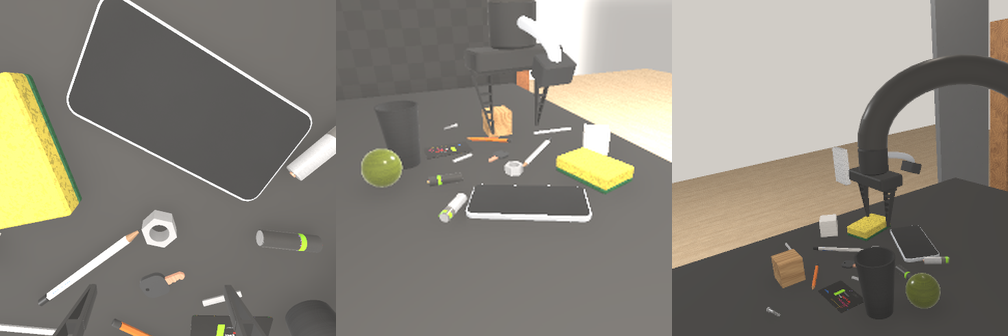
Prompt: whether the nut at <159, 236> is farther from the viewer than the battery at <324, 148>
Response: yep

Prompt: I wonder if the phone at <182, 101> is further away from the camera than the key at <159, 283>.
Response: nope

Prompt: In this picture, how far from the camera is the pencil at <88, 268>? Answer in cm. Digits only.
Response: 19.9

